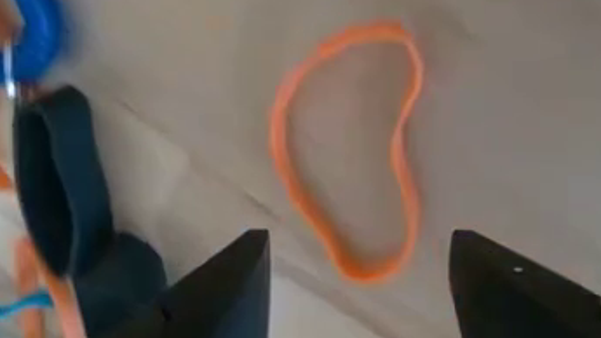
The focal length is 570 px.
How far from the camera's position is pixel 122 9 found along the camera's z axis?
15.4 centimetres

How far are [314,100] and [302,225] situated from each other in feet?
0.127

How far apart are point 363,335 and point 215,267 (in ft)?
0.334

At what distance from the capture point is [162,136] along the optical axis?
0.549 feet

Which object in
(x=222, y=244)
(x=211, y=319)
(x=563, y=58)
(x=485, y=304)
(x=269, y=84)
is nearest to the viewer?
(x=211, y=319)

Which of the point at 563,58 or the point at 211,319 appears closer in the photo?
the point at 211,319

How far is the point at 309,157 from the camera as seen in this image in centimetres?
15.4

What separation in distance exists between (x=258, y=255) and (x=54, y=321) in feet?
0.526

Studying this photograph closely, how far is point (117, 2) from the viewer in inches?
6.06

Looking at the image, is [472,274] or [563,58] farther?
[563,58]

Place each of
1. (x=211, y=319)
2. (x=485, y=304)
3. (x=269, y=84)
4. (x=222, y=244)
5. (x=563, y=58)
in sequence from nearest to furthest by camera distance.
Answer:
1. (x=211, y=319)
2. (x=485, y=304)
3. (x=563, y=58)
4. (x=269, y=84)
5. (x=222, y=244)

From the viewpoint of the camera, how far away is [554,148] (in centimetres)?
13.2

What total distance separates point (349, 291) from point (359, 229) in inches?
0.88

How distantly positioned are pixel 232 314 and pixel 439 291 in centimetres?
10.1

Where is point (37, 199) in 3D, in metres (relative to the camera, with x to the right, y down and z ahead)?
(-0.076, 0.009, 0.166)

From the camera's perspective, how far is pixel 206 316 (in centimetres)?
6.9

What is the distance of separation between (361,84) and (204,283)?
7.8 cm

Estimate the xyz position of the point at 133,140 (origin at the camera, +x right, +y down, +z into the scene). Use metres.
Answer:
(-0.050, -0.009, 0.171)

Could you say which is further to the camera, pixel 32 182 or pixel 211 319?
pixel 32 182

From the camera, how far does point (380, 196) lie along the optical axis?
0.152 m

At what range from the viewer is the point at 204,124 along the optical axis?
16.1cm

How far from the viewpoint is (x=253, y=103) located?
0.502 feet

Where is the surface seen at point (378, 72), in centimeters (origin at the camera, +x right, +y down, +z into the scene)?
(1.9, -2.4, 13.8)
